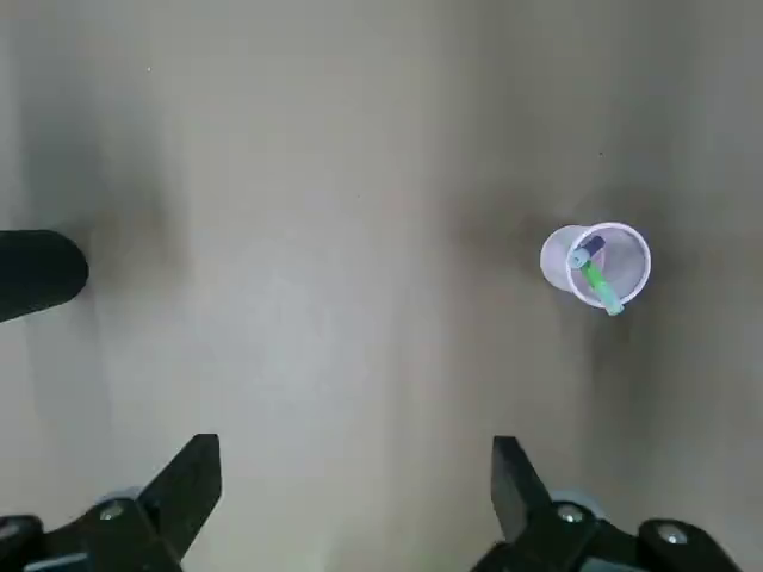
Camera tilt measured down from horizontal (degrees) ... 82
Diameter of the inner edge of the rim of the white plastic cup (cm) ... 8.0
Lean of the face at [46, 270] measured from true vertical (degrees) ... 6
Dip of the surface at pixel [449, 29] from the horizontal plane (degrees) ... 0
